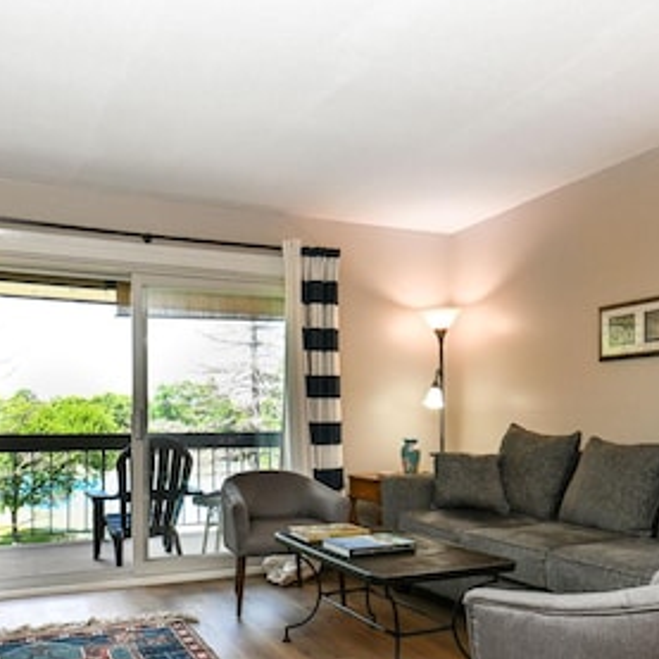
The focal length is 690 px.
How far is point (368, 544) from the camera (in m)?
2.76
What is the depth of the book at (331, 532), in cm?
312.7
